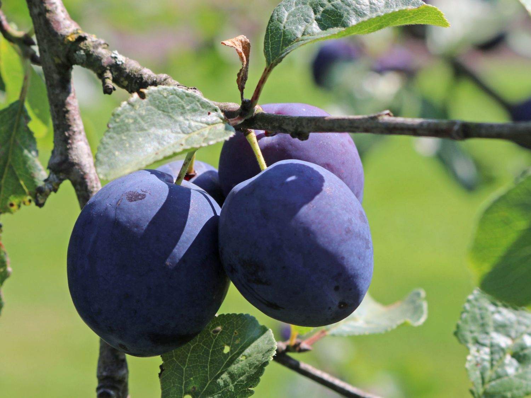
Question: What is the true length of the dried brown leaf at 244,58, not its size in pixels?
Answer: roughly 0.018 m

Question: What's the actual width across the green stem at 260,86?
Answer: roughly 0.002 m

Question: Tell me the distance from the viewpoint to the green stem at 260,86.
Answer: roughly 0.232 m

Question: The dark purple plum at 146,264: how wide?
Answer: roughly 0.041 m

Question: Range to the dark purple plum at 146,264?
Answer: roughly 0.224 m

Question: Quick one: depth of the reddish purple plum at 292,148?
Answer: roughly 0.246 m

